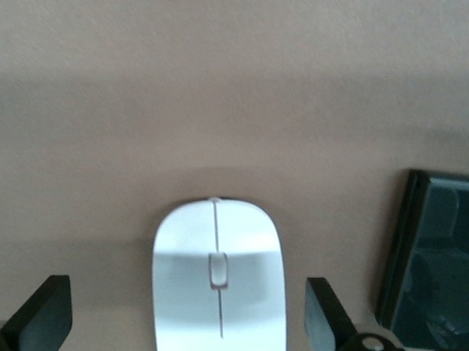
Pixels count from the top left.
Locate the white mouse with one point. [220, 311]
